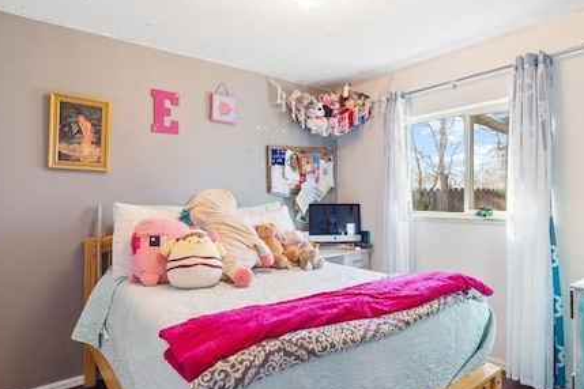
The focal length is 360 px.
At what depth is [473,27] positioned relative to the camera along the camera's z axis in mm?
2428

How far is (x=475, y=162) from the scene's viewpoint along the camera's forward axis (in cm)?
287

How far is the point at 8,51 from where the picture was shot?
2.12 meters

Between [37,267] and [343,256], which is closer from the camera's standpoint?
[37,267]

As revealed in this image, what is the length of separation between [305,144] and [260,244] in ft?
5.15

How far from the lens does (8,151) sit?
211 centimetres

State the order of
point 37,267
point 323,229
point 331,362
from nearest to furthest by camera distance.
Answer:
point 331,362, point 37,267, point 323,229

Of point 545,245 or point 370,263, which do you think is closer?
point 545,245

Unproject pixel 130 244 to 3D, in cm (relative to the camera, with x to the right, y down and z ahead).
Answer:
(-92, 28, 205)

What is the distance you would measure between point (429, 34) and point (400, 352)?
7.04ft

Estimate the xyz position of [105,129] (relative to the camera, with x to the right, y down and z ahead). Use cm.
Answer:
(-124, -43, 240)

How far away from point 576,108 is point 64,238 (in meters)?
3.29

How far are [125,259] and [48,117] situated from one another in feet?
3.43

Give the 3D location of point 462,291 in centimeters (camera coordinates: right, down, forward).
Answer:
(77, 44, 165)

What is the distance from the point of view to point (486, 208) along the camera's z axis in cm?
273

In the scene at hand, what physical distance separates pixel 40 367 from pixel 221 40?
242 cm

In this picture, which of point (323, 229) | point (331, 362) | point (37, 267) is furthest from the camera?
point (323, 229)

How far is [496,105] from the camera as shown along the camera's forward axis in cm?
268

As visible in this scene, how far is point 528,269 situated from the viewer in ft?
7.57

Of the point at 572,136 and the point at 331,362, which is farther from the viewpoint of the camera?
the point at 572,136

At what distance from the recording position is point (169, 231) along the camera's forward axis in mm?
2025

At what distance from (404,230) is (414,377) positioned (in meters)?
1.84

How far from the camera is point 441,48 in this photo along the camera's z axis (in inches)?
108
